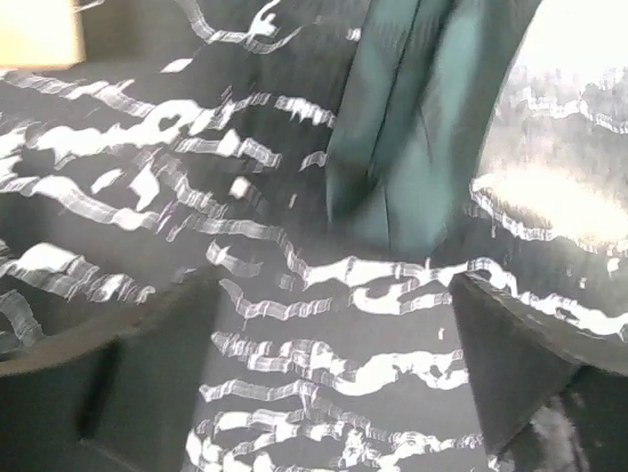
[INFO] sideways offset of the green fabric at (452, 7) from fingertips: 4.3 cm to the right
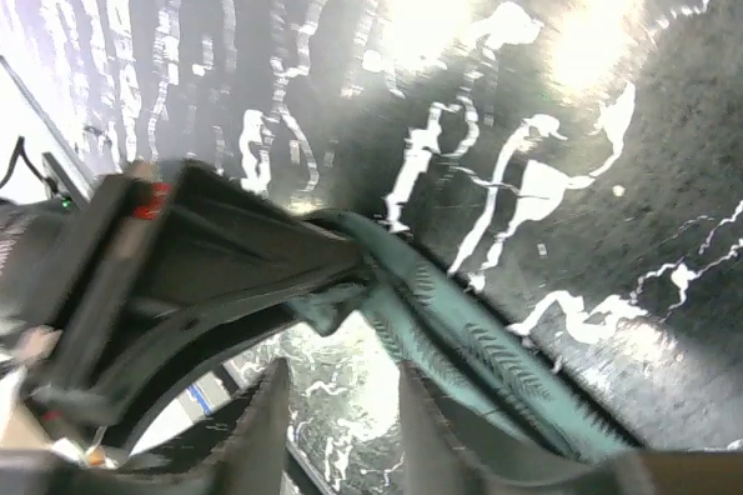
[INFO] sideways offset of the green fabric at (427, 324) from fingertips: 3.4 cm to the right
